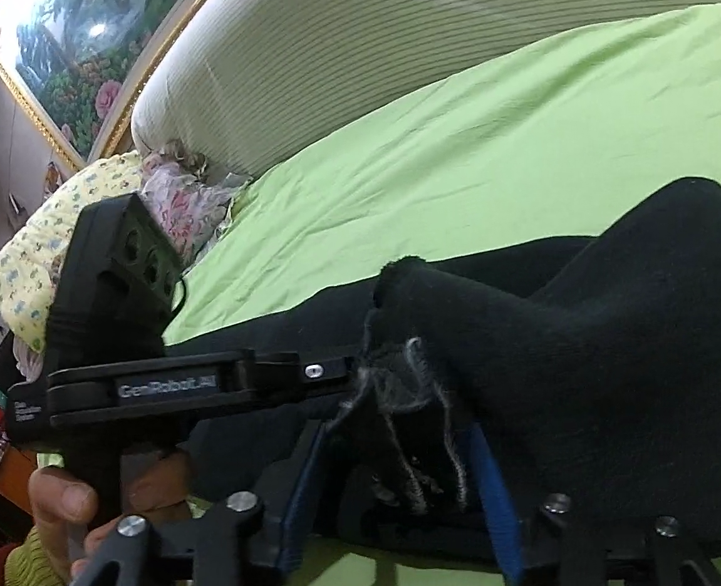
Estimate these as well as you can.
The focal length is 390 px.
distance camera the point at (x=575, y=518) 6.1cm.
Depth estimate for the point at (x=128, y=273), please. 13.8cm.
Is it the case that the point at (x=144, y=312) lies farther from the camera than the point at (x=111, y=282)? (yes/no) Yes.
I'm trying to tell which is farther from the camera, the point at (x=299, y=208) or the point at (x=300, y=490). The point at (x=299, y=208).
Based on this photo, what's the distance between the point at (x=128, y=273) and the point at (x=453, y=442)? 13.8cm.
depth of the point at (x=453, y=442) 10.9cm.
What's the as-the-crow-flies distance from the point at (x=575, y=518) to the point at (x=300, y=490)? 6.4cm.
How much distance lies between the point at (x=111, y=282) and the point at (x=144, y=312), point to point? 2.8cm.
